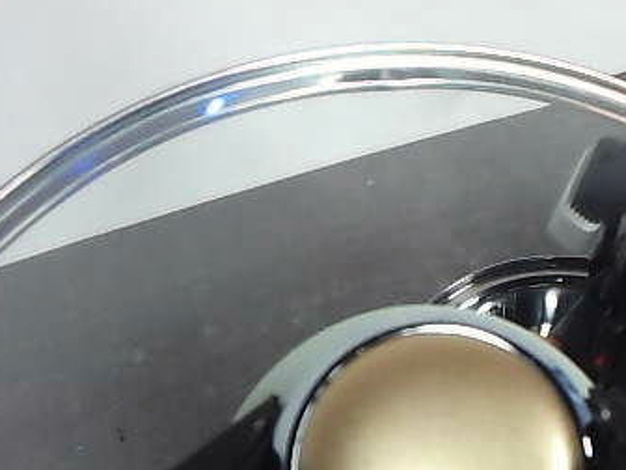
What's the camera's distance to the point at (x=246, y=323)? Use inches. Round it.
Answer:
31
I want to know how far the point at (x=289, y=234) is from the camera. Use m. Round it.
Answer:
0.88
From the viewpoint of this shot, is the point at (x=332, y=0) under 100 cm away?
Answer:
Yep.
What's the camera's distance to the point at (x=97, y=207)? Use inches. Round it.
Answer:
36
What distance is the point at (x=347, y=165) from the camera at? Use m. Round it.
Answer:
0.96
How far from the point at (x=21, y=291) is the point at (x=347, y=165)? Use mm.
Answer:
354
